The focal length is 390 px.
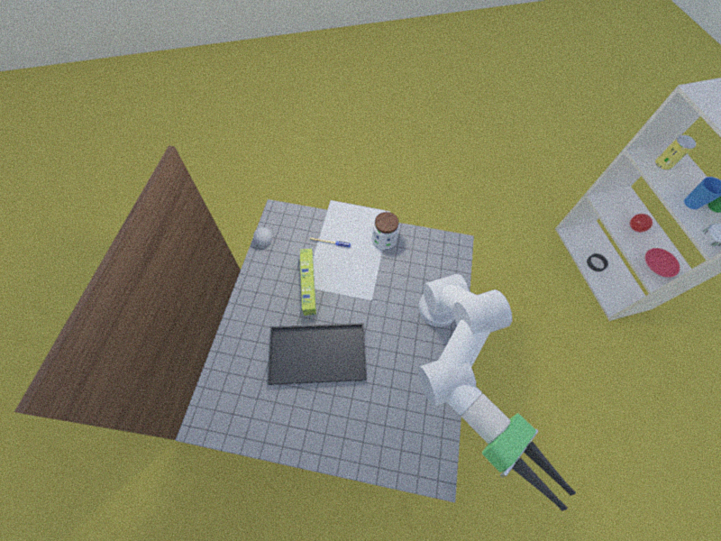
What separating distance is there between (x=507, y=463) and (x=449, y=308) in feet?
1.175

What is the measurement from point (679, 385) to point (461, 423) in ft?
3.290

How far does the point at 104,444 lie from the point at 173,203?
41.43 inches

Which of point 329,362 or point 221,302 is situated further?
point 221,302

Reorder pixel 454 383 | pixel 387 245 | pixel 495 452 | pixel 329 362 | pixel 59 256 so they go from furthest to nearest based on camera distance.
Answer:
pixel 59 256 → pixel 387 245 → pixel 329 362 → pixel 454 383 → pixel 495 452

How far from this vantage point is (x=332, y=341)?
1.079 meters

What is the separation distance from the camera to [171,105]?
2.425m

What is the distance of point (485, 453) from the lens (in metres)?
0.762

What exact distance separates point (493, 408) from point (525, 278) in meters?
1.299

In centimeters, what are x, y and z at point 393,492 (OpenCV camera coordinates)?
(12.7, 85.8, 148.8)

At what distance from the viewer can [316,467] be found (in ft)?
3.074

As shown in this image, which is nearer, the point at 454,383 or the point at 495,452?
the point at 495,452

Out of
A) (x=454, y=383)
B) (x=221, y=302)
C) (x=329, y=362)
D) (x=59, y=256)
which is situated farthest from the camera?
(x=59, y=256)

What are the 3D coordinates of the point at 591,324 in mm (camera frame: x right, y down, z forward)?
(1099, 255, 1831)

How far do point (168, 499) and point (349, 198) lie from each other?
1575 millimetres

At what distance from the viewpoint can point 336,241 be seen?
1215 millimetres

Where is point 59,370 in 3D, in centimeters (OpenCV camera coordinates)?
(-69.6, 23.1, 89.2)

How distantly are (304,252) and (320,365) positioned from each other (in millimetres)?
339

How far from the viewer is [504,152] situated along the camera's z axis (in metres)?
2.322

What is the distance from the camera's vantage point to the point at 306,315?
43.82 inches

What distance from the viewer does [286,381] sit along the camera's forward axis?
1013mm

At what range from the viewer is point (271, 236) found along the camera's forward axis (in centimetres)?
119.7

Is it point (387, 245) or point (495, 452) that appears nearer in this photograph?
point (495, 452)
